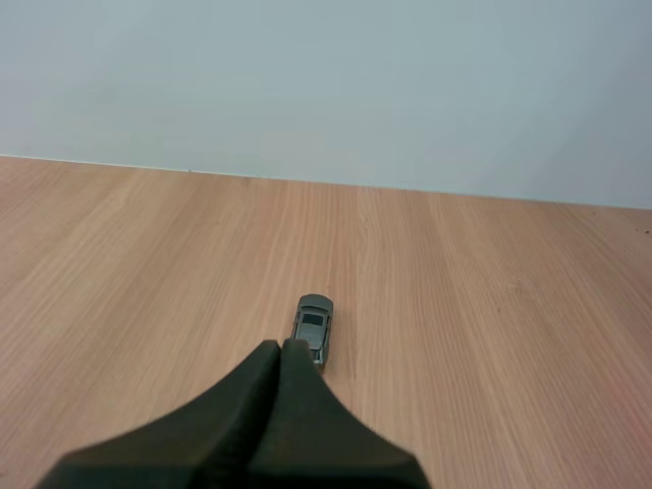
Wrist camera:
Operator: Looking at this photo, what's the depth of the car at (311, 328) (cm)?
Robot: 26.0 centimetres.
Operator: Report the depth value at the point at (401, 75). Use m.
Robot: 0.399 metres.
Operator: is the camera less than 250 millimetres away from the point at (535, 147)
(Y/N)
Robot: N.
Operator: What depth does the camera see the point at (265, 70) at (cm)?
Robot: 40.2 centimetres.
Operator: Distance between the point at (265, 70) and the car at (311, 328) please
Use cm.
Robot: 27.9 centimetres.
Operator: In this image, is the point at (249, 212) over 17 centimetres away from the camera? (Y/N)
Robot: Y.
